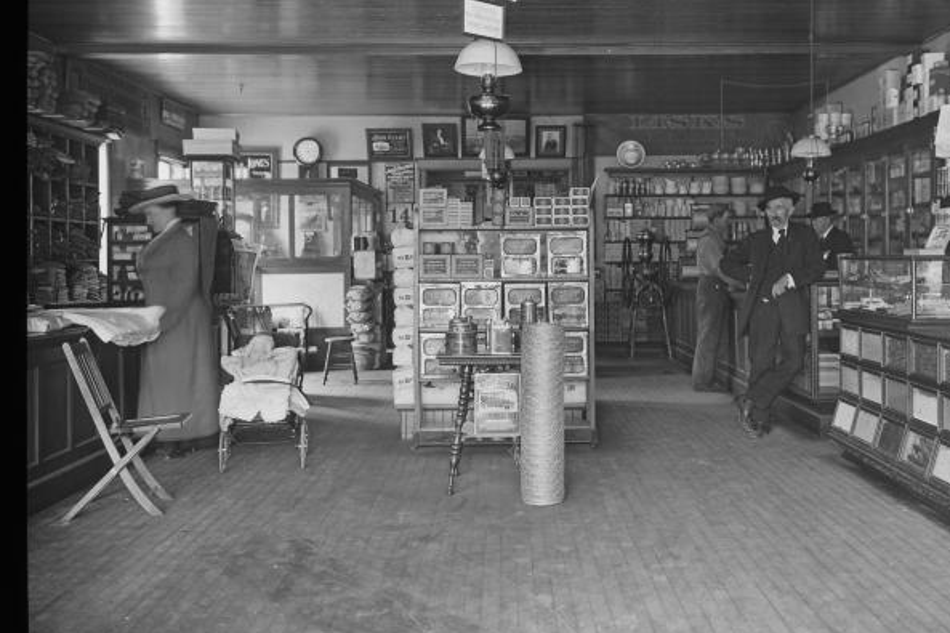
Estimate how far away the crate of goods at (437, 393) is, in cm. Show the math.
Endpoints: (420, 393), (458, 393)
True size ~ 28.7 cm
Size in pixels = 458 - 420 = 38 px
Focal length ~ 860 px
Depth = focal length * true size / size in pixels = 860 * 28.7 / 38 = 649.5 cm
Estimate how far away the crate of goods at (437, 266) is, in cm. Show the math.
Endpoints: (418, 266), (451, 266)
True size ~ 24.4 cm
Size in pixels = 451 - 418 = 33 px
Depth = focal length * true size / size in pixels = 860 * 24.4 / 33 = 635.9 cm
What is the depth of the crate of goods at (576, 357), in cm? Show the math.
Endpoints: (576, 331), (576, 377)
True size ~ 34.2 cm
Size in pixels = 377 - 331 = 46 px
Depth = focal length * true size / size in pixels = 860 * 34.2 / 46 = 639.4 cm
